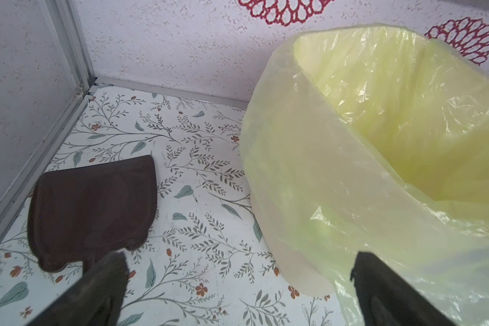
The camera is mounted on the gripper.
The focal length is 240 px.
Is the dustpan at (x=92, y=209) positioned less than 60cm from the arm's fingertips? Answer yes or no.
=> yes
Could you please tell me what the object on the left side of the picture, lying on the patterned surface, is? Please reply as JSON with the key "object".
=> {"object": "dark brown dustpan"}
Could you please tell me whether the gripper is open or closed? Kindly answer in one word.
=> Open
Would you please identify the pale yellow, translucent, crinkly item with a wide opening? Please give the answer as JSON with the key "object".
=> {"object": "plastic bag"}
